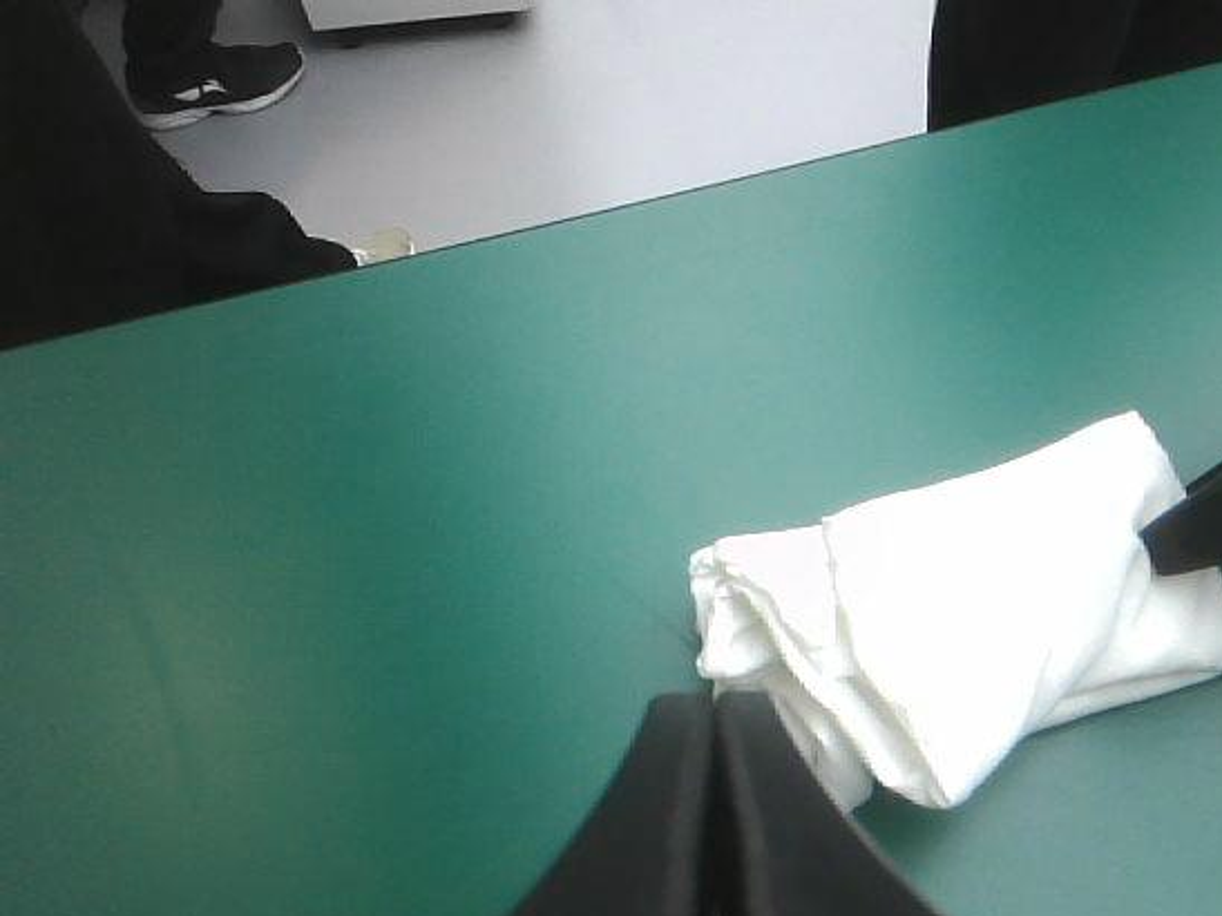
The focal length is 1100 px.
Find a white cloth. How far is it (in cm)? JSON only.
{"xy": [925, 626], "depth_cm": 44.1}
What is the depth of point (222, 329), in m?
0.618
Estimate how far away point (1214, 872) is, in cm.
44.6
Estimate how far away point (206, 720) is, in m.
0.500
